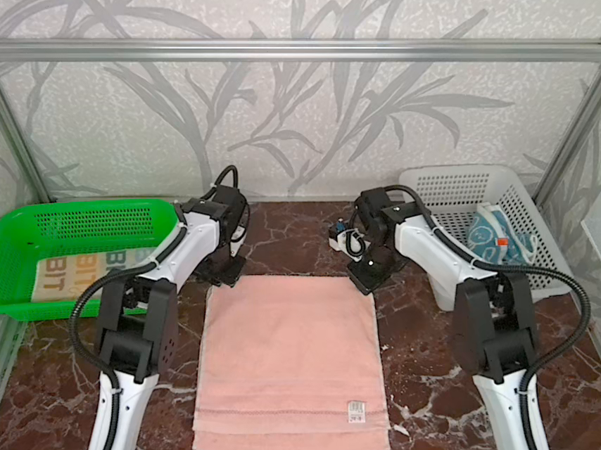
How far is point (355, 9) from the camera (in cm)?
93.6
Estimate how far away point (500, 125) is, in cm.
113.4
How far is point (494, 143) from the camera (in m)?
1.171
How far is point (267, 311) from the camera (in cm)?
102.8
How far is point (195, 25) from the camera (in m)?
0.950
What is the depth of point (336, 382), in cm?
93.8
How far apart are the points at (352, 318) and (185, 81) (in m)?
0.579
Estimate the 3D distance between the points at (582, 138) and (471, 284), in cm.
67.8
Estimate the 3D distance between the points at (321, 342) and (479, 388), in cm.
35.1
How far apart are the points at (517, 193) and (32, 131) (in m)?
1.065
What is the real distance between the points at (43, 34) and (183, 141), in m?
0.340
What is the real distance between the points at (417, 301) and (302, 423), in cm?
35.8
